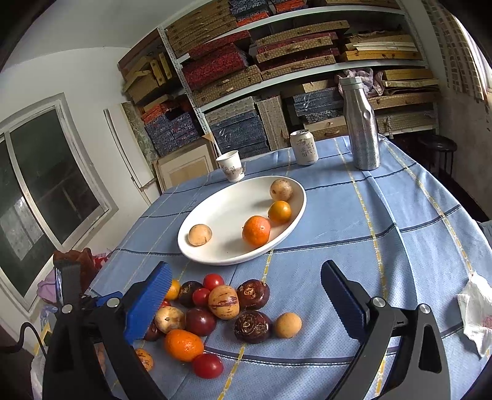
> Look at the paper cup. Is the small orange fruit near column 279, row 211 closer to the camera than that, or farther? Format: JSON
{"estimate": "closer"}
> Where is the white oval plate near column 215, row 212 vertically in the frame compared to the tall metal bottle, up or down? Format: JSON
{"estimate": "down"}
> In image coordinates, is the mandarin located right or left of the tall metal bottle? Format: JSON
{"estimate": "left"}
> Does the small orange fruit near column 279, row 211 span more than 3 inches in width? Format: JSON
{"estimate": false}
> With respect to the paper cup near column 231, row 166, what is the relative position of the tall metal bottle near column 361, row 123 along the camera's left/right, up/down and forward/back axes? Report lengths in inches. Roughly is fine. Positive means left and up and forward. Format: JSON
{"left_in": -11, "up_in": 2, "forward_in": -9}
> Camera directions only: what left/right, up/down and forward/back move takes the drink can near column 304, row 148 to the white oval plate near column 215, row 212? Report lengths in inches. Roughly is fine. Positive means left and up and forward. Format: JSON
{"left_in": 9, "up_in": -7, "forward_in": -1}
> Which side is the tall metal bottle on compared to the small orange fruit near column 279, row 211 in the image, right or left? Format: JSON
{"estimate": "right"}
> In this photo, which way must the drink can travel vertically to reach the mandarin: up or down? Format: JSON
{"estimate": "down"}
